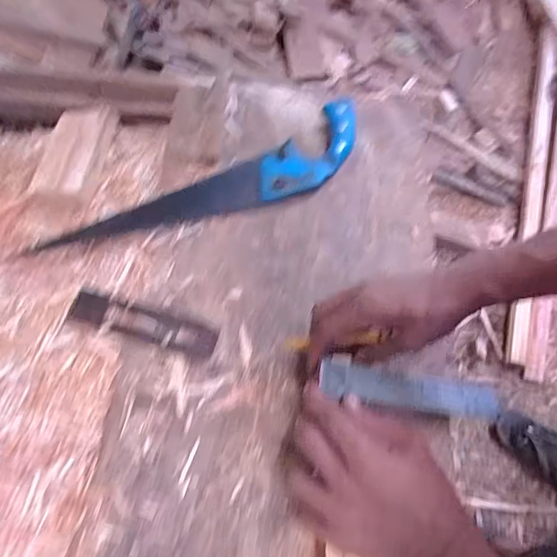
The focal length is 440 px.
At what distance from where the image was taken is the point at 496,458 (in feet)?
3.60

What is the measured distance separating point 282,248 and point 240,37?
942 mm

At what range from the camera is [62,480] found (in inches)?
16.92

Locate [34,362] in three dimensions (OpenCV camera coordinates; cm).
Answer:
(-26.6, 9.2, 47.9)

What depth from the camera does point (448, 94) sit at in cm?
149.6

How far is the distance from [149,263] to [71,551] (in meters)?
0.30

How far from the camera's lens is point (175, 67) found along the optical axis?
1176mm

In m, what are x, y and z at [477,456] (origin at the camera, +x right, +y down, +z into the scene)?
(0.500, 0.447, 1.102)

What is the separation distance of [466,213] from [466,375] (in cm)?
48.5

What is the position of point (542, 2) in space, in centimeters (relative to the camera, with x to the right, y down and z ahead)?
(106.1, -111.2, 176.5)

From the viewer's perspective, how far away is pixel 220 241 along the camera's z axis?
1.757ft

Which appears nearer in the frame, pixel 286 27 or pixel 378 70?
pixel 286 27

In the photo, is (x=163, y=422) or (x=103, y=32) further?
(x=103, y=32)

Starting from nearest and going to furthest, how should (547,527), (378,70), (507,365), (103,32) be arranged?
(103,32), (547,527), (507,365), (378,70)

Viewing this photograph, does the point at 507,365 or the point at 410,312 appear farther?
the point at 507,365

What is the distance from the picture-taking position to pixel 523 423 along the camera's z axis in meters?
1.12

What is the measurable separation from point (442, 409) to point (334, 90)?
94.7 centimetres

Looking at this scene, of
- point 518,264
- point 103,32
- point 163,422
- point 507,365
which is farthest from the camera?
point 507,365

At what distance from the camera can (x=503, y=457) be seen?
1096 mm

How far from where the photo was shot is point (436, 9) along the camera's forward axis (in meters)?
1.52

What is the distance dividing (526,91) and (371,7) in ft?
2.15

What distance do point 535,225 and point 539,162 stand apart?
9.23 inches

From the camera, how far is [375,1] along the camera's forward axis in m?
1.63
